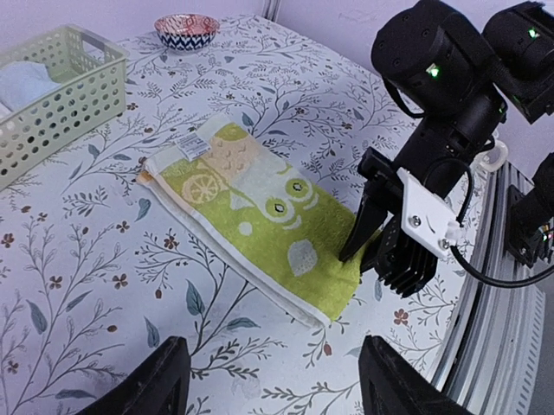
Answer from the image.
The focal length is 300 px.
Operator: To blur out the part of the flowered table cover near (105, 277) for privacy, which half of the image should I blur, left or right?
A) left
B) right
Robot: A
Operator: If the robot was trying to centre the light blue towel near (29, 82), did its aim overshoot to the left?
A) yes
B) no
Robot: B
